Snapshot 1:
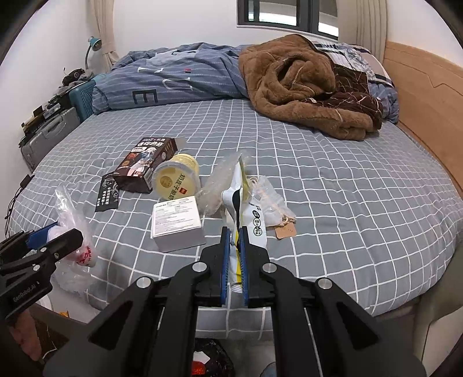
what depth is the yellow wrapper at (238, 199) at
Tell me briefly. 12.7 cm from the camera.
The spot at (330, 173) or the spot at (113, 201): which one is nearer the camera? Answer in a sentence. The spot at (113, 201) is in front.
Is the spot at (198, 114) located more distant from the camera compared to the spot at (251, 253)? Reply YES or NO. YES
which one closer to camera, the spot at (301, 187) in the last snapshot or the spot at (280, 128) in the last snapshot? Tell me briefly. The spot at (301, 187) in the last snapshot.
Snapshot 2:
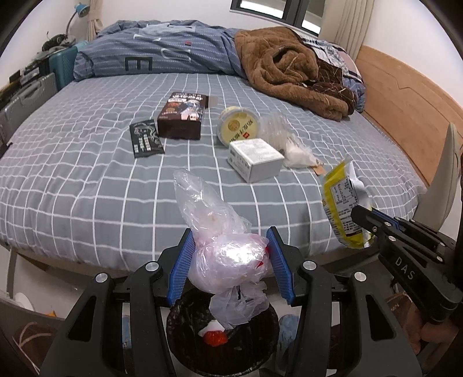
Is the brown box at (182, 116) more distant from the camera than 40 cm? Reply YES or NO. NO
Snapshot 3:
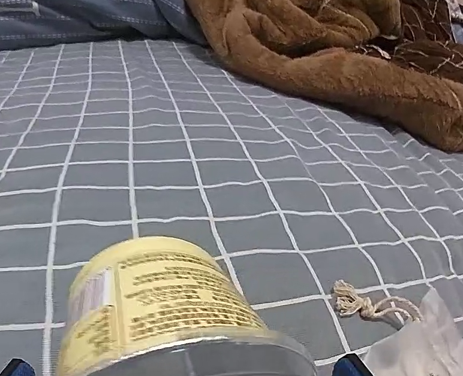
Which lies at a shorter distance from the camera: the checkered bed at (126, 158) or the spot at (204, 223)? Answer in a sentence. The spot at (204, 223) is closer to the camera.
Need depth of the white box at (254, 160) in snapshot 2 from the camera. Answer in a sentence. It's 26.7 cm away.
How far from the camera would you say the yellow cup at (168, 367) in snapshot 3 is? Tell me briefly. Roughly 6.7 cm.
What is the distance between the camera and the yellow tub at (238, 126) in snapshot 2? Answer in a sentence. That's 32.6 cm.
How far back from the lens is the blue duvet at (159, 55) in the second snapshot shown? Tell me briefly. Roughly 64.1 cm from the viewpoint.
